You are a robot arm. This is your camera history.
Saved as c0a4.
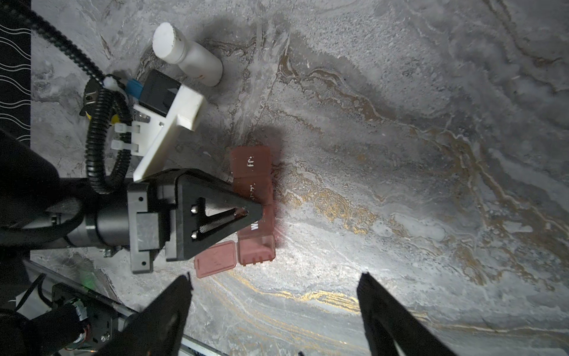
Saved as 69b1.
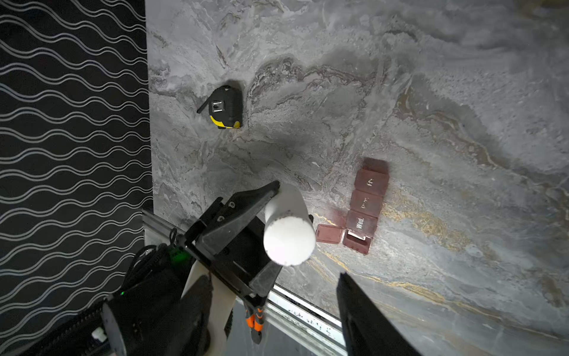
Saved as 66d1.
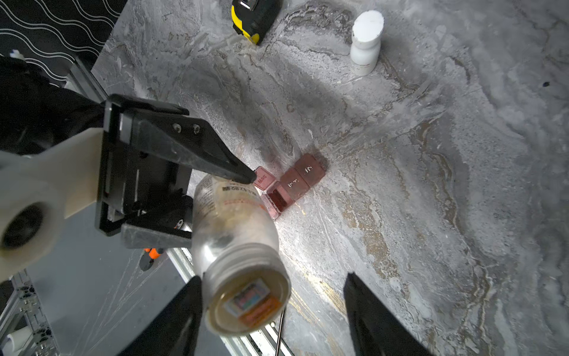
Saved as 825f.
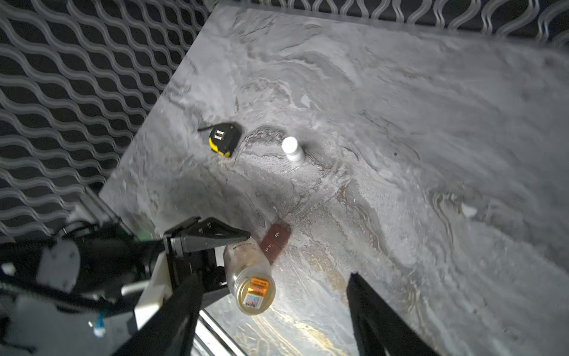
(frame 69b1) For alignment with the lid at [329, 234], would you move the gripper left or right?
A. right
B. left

A. right

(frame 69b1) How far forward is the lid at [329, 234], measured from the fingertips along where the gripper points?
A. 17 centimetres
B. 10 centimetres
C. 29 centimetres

A. 17 centimetres

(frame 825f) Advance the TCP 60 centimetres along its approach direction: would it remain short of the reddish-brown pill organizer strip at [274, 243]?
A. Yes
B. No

B. No

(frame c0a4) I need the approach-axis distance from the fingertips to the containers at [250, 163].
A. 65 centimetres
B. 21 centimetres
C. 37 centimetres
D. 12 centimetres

D. 12 centimetres

